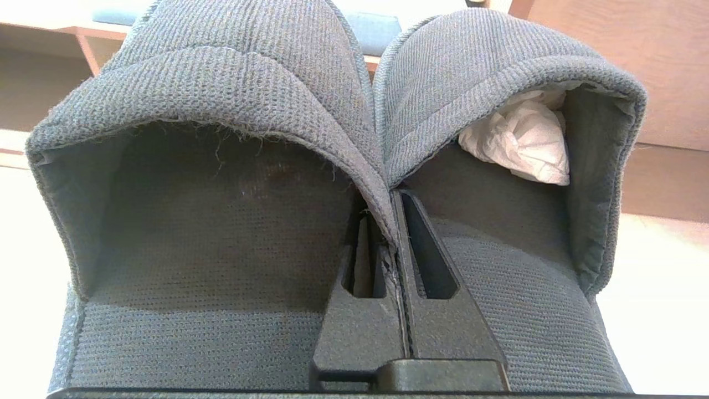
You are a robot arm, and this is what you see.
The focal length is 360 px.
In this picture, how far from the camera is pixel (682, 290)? Depth: 84.0 centimetres.
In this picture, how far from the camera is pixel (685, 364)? Depth: 71.6 centimetres.
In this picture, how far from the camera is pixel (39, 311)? Depth: 69.3 centimetres.
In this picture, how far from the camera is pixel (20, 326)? Depth: 67.4 centimetres.
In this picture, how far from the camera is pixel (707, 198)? Depth: 104.7 centimetres.
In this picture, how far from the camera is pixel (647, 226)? Depth: 97.3 centimetres.
